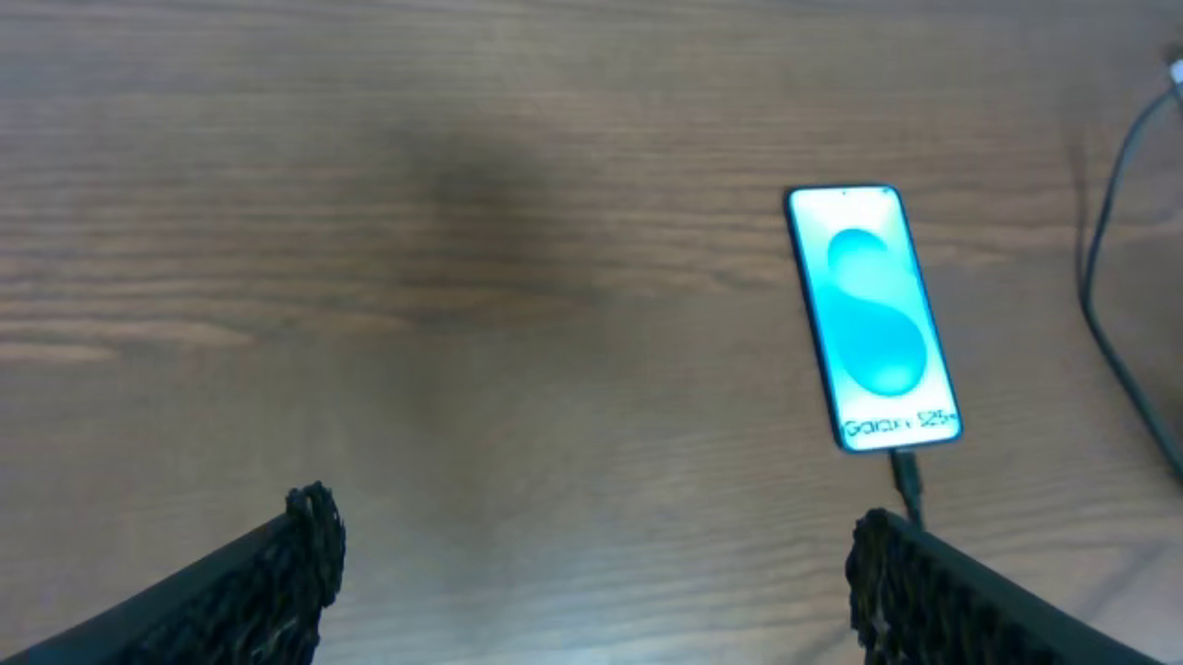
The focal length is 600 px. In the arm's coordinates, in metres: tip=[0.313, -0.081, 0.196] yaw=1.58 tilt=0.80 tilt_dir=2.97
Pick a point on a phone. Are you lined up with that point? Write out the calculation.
Phone: pixel (877, 342)
Where the gripper would land if lowered vertically: (515, 537)
Error right in the image ≈ 0.197 m
Error up in the image ≈ 0.106 m
Image right, in the arm's axes = (cos(yaw), sin(yaw)) = (cos(1.58), sin(1.58)) = (-0.009, 1.000)
Image up, in the arm's axes = (-sin(yaw), cos(yaw)) = (-1.000, -0.009)
Move = error right × image right + error up × image up = 0.197 × (-0.009, 1.000) + 0.106 × (-1.000, -0.009) = (-0.108, 0.196) m
New position = tip + move = (0.313, -0.081) + (-0.108, 0.196) = (0.205, 0.115) m
Distance to move = √((-0.108)² + 0.196²) = 0.224 m
Lined up (within 0.02 m)? 0.224 ≥ 0.02, so no
